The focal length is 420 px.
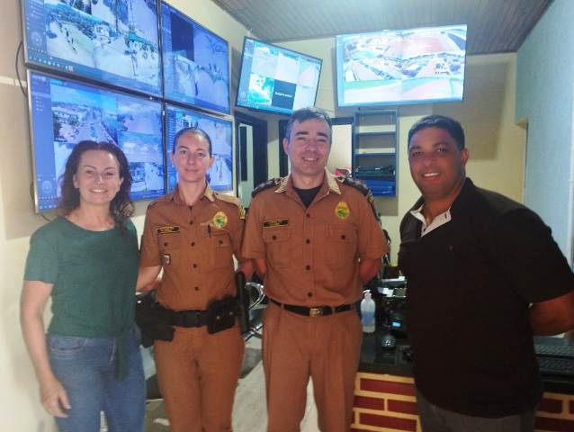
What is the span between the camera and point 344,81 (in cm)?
483

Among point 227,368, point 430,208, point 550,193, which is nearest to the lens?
point 430,208

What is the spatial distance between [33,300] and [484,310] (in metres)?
1.45

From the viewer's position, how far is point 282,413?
1759 millimetres

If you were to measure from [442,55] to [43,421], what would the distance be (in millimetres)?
4543

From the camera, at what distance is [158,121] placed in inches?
113

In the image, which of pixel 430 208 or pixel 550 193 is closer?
pixel 430 208

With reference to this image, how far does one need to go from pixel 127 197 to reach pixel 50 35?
90 cm

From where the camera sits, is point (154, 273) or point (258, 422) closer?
point (154, 273)

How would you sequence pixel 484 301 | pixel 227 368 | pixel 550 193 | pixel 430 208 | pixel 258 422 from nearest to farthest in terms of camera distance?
pixel 484 301, pixel 430 208, pixel 227 368, pixel 258 422, pixel 550 193

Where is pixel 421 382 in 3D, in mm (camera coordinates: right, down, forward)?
(441, 547, 1380)

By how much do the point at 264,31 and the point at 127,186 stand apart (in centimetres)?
364

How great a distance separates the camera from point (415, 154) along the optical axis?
1415 millimetres

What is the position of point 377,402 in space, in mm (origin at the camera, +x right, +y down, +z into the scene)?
(382, 789, 1780)

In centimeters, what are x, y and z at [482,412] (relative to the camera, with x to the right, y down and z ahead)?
(56, 56, 121)

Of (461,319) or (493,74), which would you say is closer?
(461,319)

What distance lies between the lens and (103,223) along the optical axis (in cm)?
165

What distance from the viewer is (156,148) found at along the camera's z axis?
2.83 m

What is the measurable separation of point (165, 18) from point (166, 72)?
0.37 metres

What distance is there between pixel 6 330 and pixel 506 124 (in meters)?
5.96

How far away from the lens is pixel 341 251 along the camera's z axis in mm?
1809

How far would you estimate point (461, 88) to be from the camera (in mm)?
4484

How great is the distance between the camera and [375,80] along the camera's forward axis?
472 cm
